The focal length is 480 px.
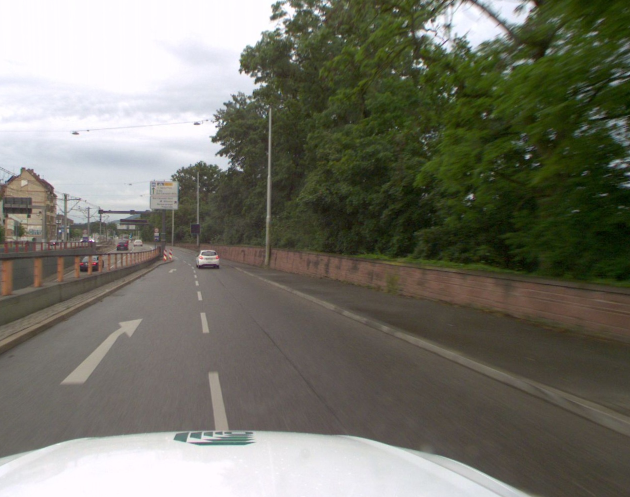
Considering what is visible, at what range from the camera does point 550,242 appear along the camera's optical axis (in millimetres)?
12372

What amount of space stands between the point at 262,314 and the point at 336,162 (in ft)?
45.5

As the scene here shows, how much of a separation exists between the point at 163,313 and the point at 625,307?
336 inches

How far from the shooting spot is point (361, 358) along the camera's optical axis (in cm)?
686

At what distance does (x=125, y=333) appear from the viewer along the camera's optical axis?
27.0 ft

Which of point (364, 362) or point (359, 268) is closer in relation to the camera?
point (364, 362)

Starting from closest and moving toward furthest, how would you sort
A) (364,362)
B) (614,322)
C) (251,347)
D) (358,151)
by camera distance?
(364,362)
(251,347)
(614,322)
(358,151)

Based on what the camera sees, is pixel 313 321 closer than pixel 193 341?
No

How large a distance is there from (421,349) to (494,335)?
1.55 m

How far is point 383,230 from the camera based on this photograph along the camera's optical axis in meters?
24.5

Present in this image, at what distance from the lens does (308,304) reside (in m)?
13.5

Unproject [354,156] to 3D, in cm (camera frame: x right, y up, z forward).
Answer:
(151, 401, 2218)

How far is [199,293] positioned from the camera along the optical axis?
1651 centimetres

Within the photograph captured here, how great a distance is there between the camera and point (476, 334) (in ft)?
28.4

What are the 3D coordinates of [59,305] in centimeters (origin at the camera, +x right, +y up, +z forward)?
(-620, -139, 1075)

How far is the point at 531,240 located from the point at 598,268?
1.76 metres

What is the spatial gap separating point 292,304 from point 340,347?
19.5ft

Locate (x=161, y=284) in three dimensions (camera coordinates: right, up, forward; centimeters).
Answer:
(-671, -156, 2019)

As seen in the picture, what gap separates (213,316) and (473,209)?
34.3 feet

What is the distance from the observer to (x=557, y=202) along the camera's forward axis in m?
10.9

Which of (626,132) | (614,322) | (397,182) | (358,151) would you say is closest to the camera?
(614,322)

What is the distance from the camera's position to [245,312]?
37.9 feet

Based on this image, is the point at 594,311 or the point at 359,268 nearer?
the point at 594,311
